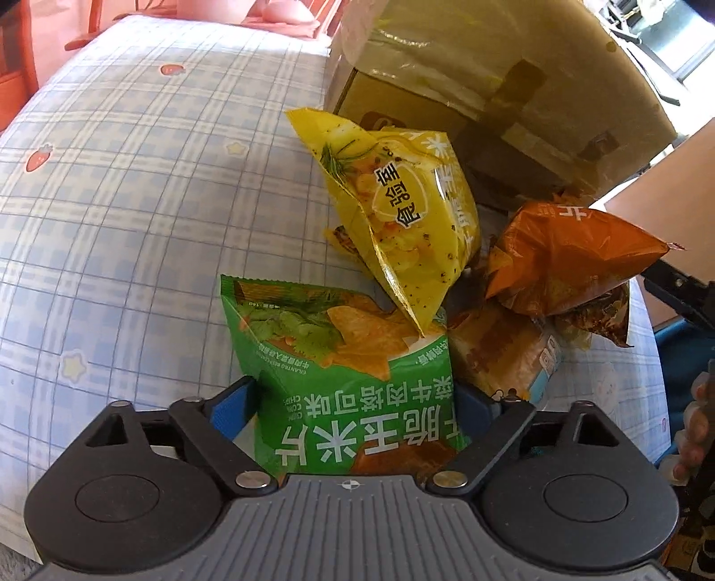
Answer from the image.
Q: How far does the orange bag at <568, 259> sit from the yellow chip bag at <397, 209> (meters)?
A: 0.117m
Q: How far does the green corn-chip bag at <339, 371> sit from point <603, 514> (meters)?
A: 0.094m
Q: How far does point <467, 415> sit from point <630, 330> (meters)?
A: 0.429m
